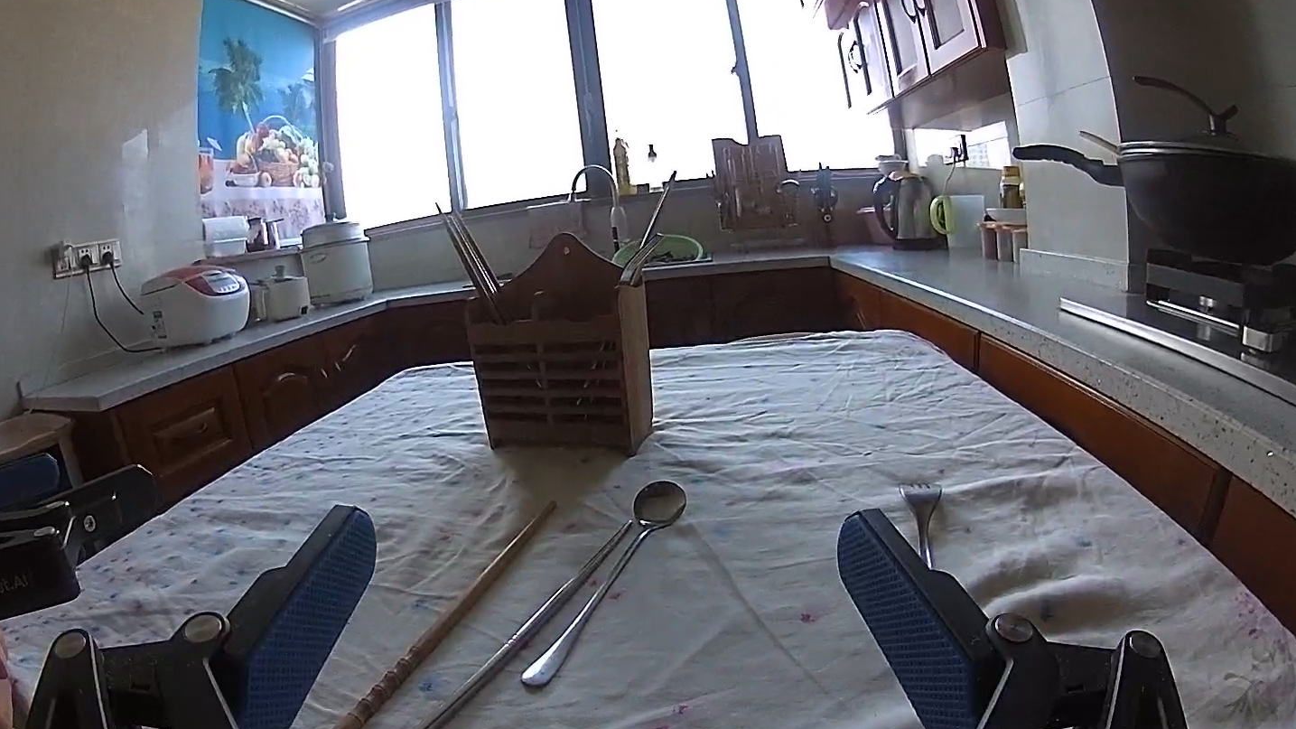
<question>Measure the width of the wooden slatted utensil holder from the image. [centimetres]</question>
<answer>I'd say 15.9 cm.</answer>
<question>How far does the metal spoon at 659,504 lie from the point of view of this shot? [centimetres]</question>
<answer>Around 35.0 cm.</answer>
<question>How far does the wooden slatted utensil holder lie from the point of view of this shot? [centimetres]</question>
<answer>About 47.1 cm.</answer>
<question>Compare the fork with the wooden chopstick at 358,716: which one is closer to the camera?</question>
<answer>Closer: the wooden chopstick</answer>
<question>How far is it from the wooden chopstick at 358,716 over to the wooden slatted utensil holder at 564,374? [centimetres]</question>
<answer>About 32.5 cm.</answer>
